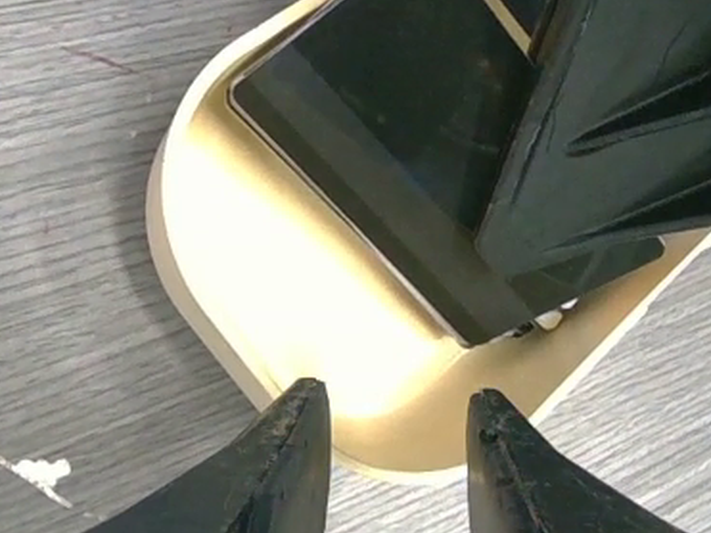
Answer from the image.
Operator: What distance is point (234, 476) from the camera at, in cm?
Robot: 9.7 cm
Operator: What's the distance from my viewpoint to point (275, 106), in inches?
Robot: 6.6 in
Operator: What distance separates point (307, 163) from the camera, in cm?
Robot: 17.4 cm
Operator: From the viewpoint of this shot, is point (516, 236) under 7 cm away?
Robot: no
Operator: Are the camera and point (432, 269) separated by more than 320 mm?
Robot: no
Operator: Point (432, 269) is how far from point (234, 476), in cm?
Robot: 9.5 cm
